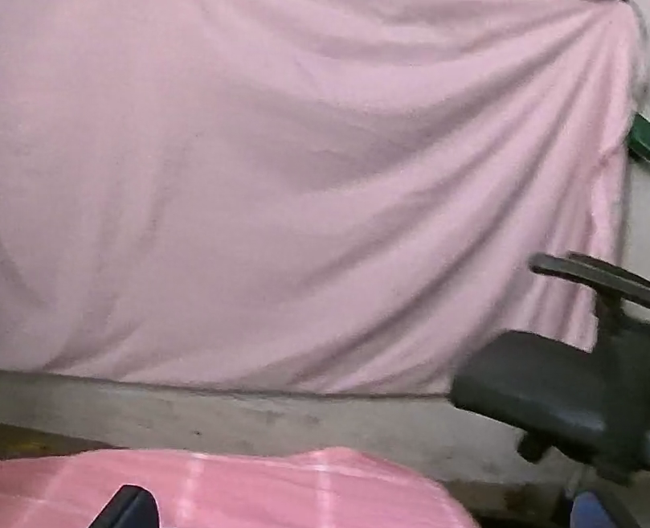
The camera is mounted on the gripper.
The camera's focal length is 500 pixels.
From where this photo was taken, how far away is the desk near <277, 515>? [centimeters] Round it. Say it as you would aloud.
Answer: thirty-two centimetres
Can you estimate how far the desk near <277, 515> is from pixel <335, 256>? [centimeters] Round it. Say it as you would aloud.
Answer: eighty-five centimetres
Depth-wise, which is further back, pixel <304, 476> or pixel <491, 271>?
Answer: pixel <491, 271>
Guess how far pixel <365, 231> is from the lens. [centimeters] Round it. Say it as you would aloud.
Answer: one hundred fifteen centimetres
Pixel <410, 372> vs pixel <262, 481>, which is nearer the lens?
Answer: pixel <262, 481>
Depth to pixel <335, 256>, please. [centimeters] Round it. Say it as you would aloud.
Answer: one hundred fifteen centimetres
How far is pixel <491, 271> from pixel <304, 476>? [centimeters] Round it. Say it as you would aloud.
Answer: ninety centimetres
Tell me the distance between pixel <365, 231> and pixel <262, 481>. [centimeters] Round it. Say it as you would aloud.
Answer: eighty-four centimetres
